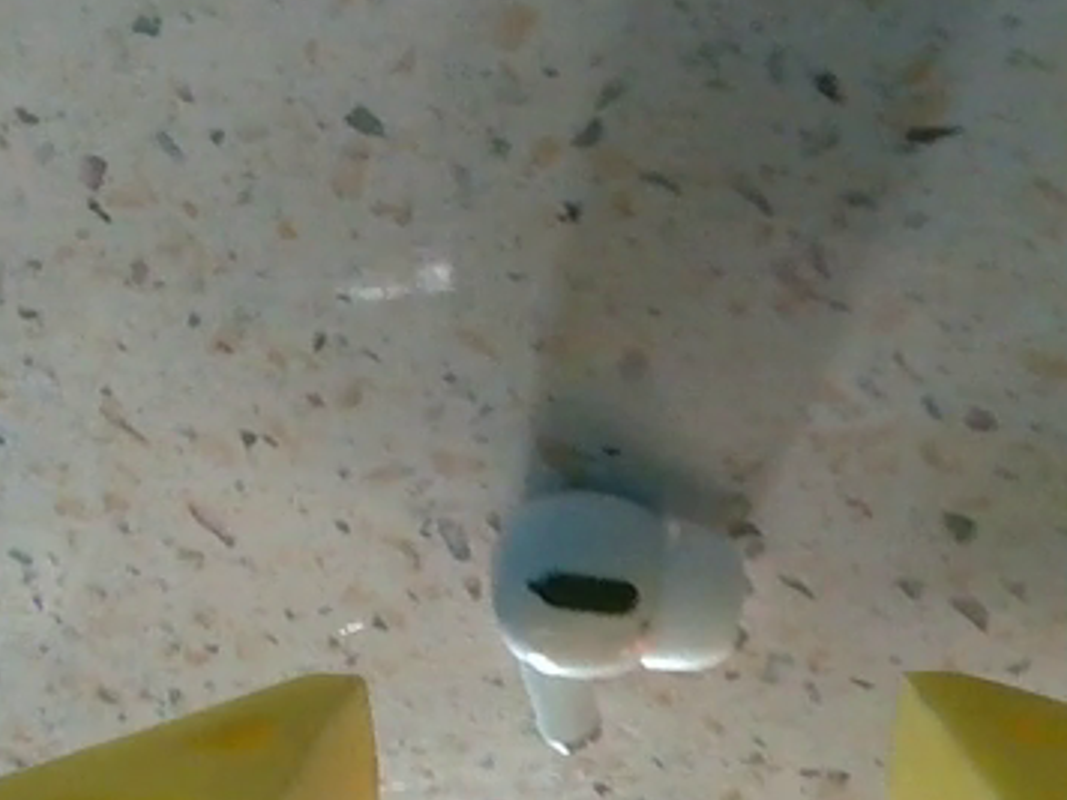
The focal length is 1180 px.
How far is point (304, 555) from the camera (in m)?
0.118
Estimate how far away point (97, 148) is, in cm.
9.5
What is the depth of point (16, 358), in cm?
11.1
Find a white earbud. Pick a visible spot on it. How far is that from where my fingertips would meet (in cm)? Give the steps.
Where the fingertips would meet: pixel (630, 735), depth ~ 9.3 cm
White earbud: pixel (609, 591), depth ~ 9.6 cm
Ahead = object depth - fingertip depth = 9.6 - 9.3 = 0.3 cm
Right of the fingertips ~ -0.2 cm
Down from the fingertips ~ -1.1 cm
Distance = sqrt(ahead**2 + right**2 + down**2) = sqrt(0.3**2 + (-0.2)**2 + (-1.1)**2) = 1.2 cm
